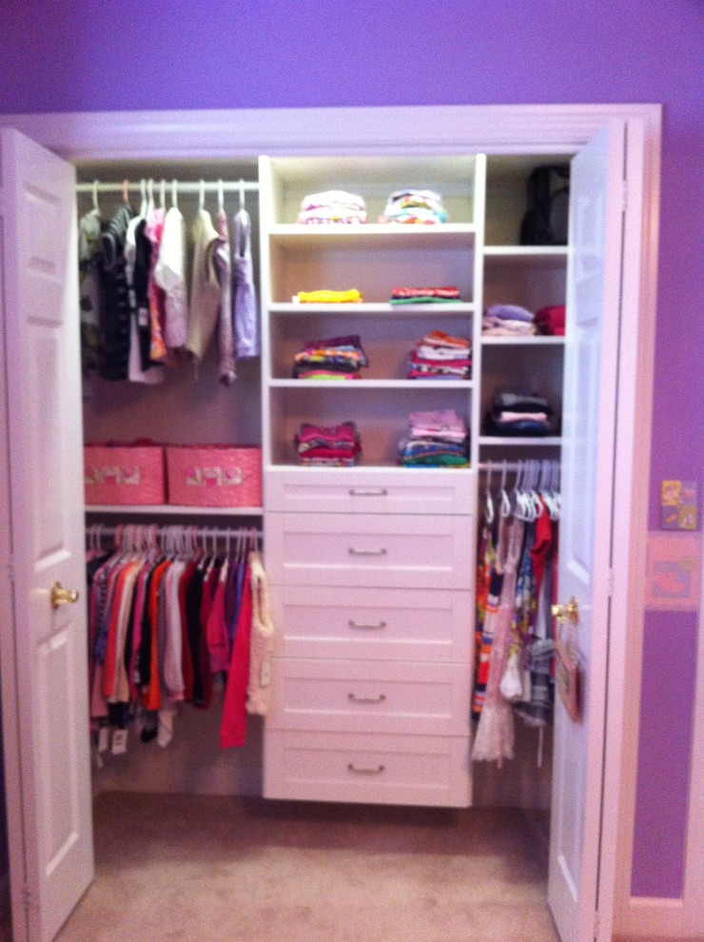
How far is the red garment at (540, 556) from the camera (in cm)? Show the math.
Edges: (543, 501), (537, 599)
True span ≈ 33.1 cm
Span in the image = √((543 − 537)² + (599 − 501)²) = 98 px
Focal length ≈ 760 px
Depth = focal length × true span / span in the image = 760 × 33.1 / 98 = 256.7 cm
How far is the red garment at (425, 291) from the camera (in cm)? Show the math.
Edges: (391, 292), (460, 292)
True span ≈ 23.3 cm
Span in the image = 460 − 391 = 69 px
Depth = focal length × true span / span in the image = 760 × 23.3 / 69 = 256.6 cm
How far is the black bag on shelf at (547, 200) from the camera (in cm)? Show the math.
Edges: (545, 165), (543, 245)
True span ≈ 27.8 cm
Span in the image = √((545 − 543)² + (245 − 165)²) = 80 px
Depth = focal length × true span / span in the image = 760 × 27.8 / 80 = 264.1 cm
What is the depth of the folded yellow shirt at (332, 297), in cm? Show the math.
Edges: (292, 297), (363, 296)
True span ≈ 24.6 cm
Span in the image = √((363 − 292)² + (297 − 296)²) = 71 px
Depth = focal length × true span / span in the image = 760 × 24.6 / 71 = 263.3 cm
